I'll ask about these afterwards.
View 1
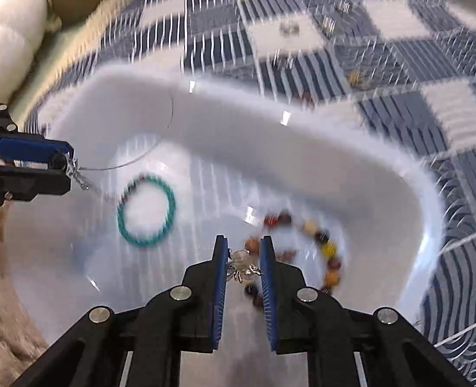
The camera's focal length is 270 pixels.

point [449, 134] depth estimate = 174 millimetres
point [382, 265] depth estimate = 127 millimetres
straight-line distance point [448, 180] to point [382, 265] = 108 millimetres
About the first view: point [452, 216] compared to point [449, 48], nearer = Point [452, 216]
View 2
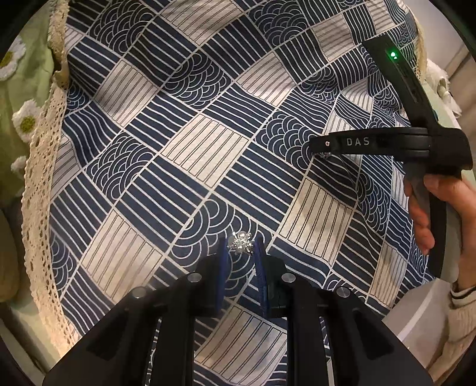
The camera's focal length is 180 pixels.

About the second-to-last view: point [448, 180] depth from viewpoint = 164 millimetres
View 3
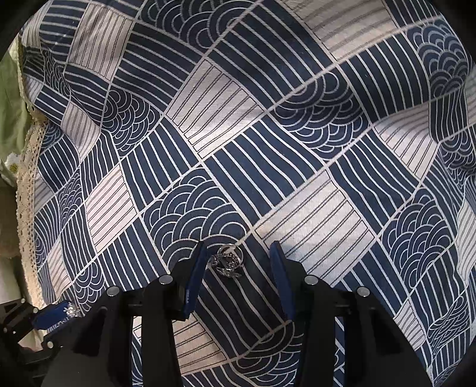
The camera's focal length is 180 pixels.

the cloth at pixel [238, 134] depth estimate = 152 millimetres
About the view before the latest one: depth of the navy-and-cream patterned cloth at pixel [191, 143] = 188 millimetres
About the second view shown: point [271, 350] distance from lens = 124 millimetres
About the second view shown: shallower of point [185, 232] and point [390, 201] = Point [185, 232]
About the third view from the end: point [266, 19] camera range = 263 millimetres
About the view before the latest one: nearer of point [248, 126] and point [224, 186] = Point [224, 186]
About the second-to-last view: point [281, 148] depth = 200 millimetres
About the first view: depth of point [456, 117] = 176 millimetres
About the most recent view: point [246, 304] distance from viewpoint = 113 millimetres
